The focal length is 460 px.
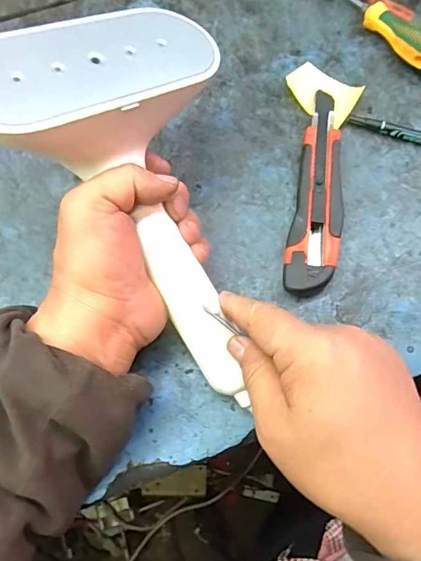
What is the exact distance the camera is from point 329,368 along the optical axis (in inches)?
8.74

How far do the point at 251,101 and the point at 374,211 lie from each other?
0.145 metres

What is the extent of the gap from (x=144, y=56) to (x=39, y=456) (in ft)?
0.769

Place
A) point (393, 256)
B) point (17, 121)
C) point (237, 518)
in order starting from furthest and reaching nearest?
point (237, 518), point (393, 256), point (17, 121)

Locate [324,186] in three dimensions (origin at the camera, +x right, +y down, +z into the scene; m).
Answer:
(0.089, -0.073, 0.356)

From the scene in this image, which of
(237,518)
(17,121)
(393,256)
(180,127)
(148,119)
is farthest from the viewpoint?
(237,518)

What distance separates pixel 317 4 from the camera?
0.439 metres

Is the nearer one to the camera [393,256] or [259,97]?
[393,256]

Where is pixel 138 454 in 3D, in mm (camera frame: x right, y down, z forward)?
(-48, 116, 311)

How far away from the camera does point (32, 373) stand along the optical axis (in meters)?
0.240

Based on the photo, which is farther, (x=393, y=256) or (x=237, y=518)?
(x=237, y=518)

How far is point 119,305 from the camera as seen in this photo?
0.271m

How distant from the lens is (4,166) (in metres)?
0.403

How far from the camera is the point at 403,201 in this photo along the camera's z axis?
0.361 metres

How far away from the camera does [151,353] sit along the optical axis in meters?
0.336

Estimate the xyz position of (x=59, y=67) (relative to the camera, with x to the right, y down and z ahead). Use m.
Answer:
(-0.082, -0.115, 0.251)

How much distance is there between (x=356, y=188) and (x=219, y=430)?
21.5 centimetres

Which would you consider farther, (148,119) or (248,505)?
(248,505)

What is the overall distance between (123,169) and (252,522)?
0.963 meters

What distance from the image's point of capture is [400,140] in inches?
14.82

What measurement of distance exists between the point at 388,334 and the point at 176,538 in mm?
897

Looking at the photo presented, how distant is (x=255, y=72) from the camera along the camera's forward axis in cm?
41.3

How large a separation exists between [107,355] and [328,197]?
20.1 cm
